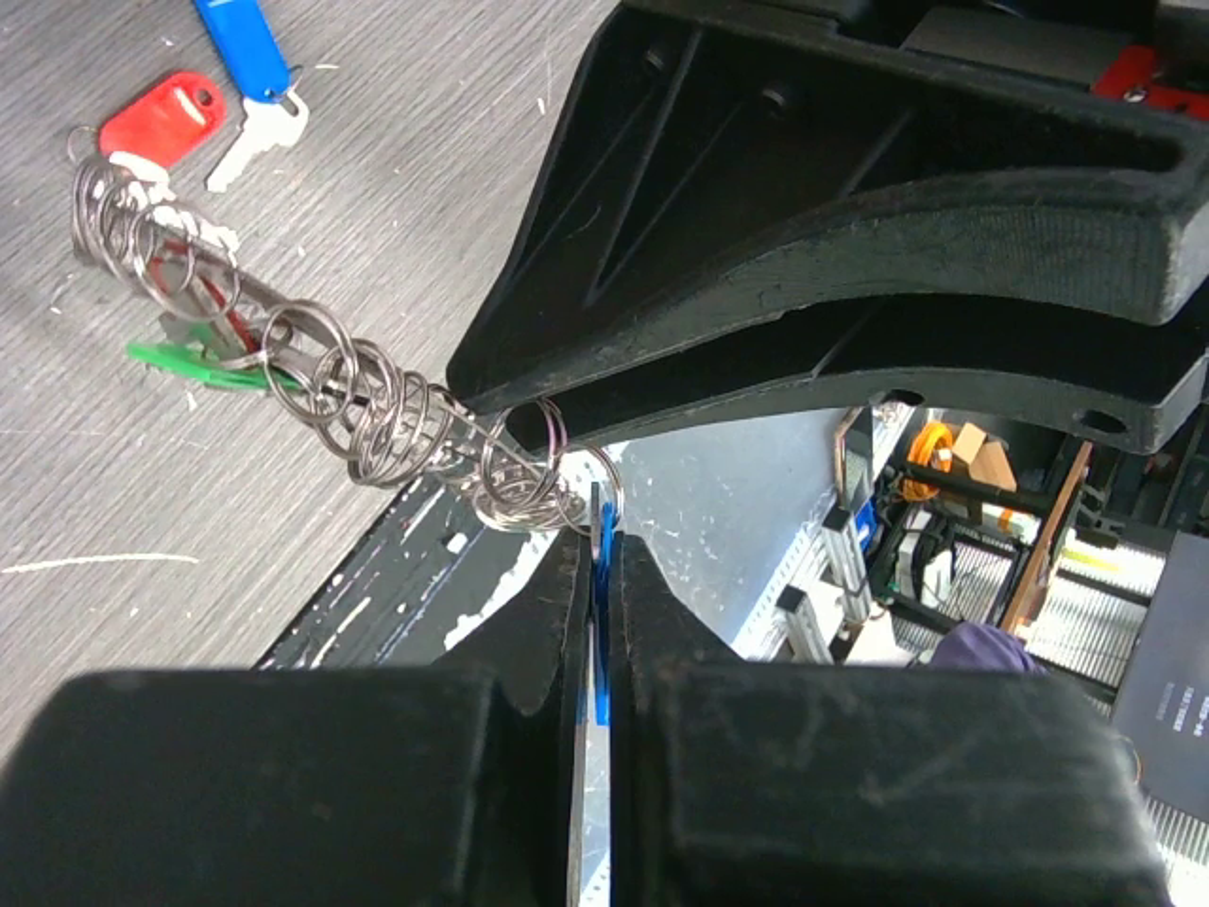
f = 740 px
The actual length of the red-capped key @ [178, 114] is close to 4.1 cm.
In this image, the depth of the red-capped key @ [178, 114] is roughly 27.0 cm.
